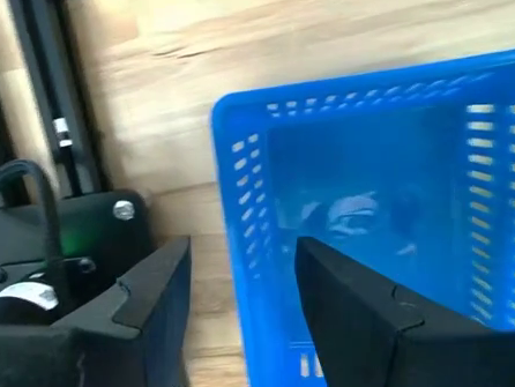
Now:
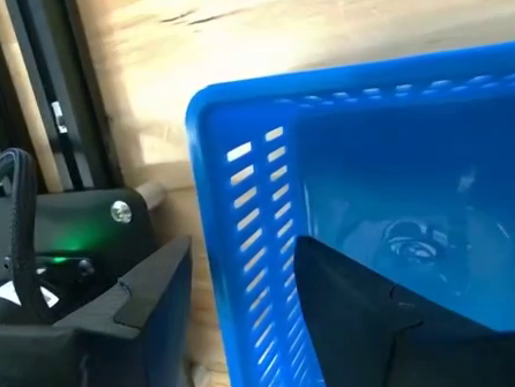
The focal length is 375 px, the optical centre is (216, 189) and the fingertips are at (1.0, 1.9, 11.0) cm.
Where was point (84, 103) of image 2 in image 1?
[84, 121]
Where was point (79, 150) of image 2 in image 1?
[80, 161]
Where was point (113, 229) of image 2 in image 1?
[112, 228]
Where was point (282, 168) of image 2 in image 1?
[257, 166]
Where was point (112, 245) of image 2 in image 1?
[112, 243]
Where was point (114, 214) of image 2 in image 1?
[117, 212]
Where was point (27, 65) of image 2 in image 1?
[33, 87]
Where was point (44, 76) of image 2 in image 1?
[51, 97]
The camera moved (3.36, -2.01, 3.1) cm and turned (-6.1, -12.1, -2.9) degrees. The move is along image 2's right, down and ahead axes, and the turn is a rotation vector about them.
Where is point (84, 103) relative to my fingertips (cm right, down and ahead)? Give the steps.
Same point in image 1: (84, 121)
Lens distortion: small
Corrected for the turn = (84, 121) rotated by (6.1, 12.1, 2.9) degrees = (170, 79)
Shift in x = 170 - 84 = 86 px
Pixels from centre = 170 - 216 = -46 px
Depth = (focal length · move right - pixels from centre · move ahead) / shift = (375 · 3.36 - (-46) · 3.1) / 86 = (1260 - (-142.6)) / 86 = 1402.6 / 86 = 16.3 cm
Right of the camera = (x - centre x) · depth / focal length = (84 - 216) · 16.3 / 375 = -5.7 cm
Down from the camera = (y - centre y) · depth / focal length = (103 - 189) · 16.3 / 375 = -3.7 cm
Offset = (right, down, depth) - fingertips = (-5.7, -3.7, 16.3) - (1.0, 1.9, 11.0) = (-6.7, -5.6, 5.3) cm
Would closing now pinch that exact spot? no
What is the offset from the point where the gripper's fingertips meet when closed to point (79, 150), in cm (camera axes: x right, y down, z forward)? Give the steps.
Same point in image 1: (80, 161)
Lens distortion: small
Corrected for the turn = (80, 161) rotated by (6.1, 12.1, 2.9) degrees = (166, 118)
Shift in x = 166 - 79 = 87 px
Pixels from centre = 166 - 216 = -50 px
Depth = (focal length · move right - pixels from centre · move ahead) / shift = (375 · 3.36 - (-50) · 3.1) / 87 = (1260 - (-155)) / 87 = 1415 / 87 = 16.3 cm
Right of the camera = (x - centre x) · depth / focal length = (79 - 216) · 16.3 / 375 = -6.0 cm
Down from the camera = (y - centre y) · depth / focal length = (150 - 189) · 16.3 / 375 = -1.7 cm
Offset = (right, down, depth) - fingertips = (-6.0, -1.7, 16.3) - (1.0, 1.9, 11.0) = (-7.0, -3.6, 5.3) cm
Would closing now pinch that exact spot? no
